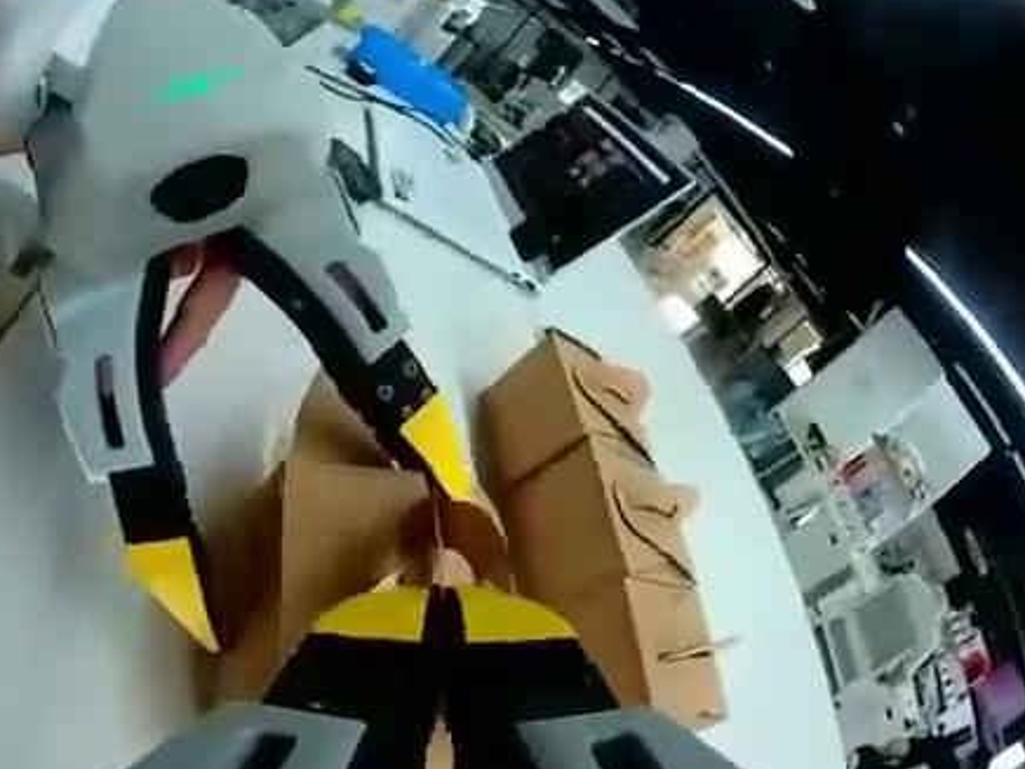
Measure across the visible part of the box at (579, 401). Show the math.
Real size ≈ 12.8 cm
Endpoints: (483, 423), (646, 387)
Apparent size = √((646 - 483)² + (423 - 387)²) = 167 px
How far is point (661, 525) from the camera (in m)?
0.28
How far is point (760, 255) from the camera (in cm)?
442.3
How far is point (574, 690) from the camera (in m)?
0.06
